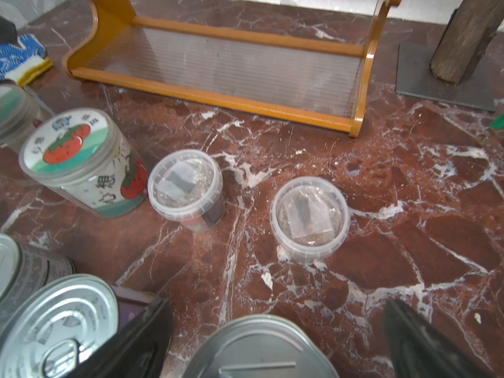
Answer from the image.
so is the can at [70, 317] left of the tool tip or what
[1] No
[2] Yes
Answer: [2] Yes
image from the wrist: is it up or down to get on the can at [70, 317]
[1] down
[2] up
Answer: [1] down
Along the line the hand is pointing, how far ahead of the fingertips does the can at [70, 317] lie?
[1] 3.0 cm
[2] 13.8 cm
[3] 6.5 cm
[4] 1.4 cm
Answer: [1] 3.0 cm
